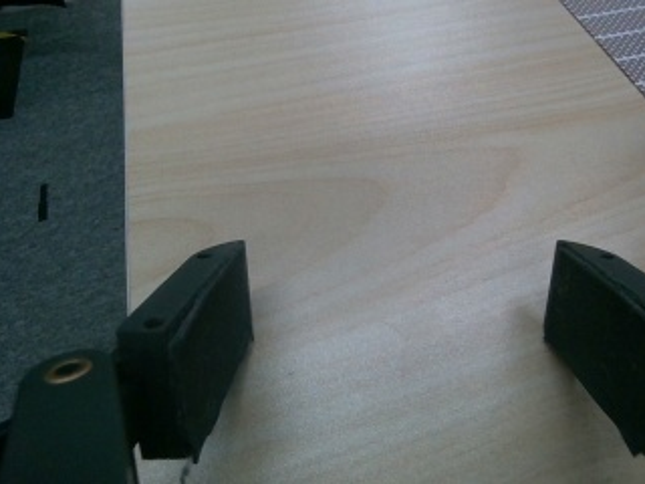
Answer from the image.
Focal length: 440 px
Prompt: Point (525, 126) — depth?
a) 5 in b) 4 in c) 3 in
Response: a) 5 in

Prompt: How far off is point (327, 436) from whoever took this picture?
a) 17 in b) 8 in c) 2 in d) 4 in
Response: d) 4 in

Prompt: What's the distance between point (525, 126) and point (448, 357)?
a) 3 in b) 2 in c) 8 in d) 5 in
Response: a) 3 in

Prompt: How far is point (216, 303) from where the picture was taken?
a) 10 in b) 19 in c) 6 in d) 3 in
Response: d) 3 in

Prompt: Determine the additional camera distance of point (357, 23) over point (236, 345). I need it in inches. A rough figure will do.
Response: 3 in.

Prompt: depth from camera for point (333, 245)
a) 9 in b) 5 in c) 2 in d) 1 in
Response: b) 5 in

